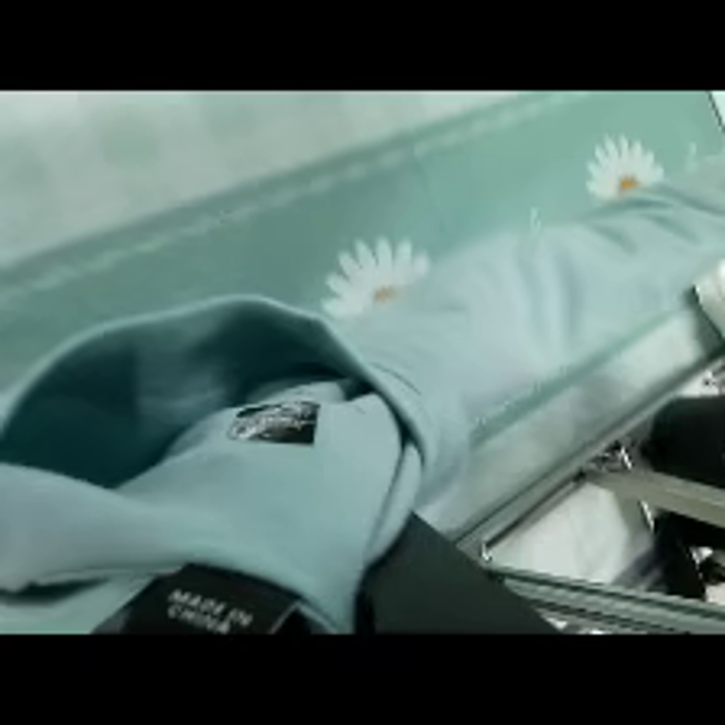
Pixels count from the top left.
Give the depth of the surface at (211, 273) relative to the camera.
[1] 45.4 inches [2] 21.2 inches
[2]
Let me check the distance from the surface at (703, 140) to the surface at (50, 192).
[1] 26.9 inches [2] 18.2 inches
[1]
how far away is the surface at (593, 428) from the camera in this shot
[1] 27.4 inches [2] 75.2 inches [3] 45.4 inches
[1]
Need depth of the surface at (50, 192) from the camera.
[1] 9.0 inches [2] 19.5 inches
[2]
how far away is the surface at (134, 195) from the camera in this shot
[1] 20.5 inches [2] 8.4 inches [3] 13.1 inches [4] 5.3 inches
[1]
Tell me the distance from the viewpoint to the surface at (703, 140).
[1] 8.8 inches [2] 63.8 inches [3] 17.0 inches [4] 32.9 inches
[4]
